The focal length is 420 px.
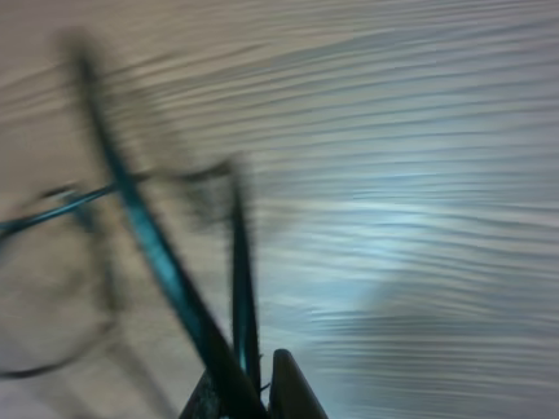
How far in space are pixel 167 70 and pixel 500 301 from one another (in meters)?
0.291

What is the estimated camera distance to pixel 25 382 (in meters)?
0.331

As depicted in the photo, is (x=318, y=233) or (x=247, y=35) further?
(x=247, y=35)

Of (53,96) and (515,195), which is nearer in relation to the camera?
(515,195)

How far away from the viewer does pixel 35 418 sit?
32.4 centimetres

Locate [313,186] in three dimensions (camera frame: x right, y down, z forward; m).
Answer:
(0.024, -0.016, 0.294)

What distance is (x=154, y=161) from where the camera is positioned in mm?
327

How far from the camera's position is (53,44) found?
0.367 m

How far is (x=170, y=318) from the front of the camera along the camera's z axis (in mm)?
307

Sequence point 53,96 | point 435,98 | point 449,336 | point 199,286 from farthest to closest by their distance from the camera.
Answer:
1. point 53,96
2. point 199,286
3. point 435,98
4. point 449,336

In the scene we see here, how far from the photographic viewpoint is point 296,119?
0.303m

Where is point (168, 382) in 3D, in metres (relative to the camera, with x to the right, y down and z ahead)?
(-0.081, 0.126, 0.302)

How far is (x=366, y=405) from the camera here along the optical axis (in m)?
0.268

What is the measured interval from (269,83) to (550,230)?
209 millimetres

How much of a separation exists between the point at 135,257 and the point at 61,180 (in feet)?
0.323

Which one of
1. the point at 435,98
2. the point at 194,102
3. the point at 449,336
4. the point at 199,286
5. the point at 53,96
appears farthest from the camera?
the point at 53,96

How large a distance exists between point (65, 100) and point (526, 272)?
37.3 centimetres

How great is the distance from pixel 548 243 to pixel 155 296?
0.265 m

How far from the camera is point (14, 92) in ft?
1.218

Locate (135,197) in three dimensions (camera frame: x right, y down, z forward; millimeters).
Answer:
(-113, -10, 326)

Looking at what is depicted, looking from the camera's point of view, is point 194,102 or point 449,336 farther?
point 194,102

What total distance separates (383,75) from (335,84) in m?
0.033

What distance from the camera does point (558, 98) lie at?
0.264m
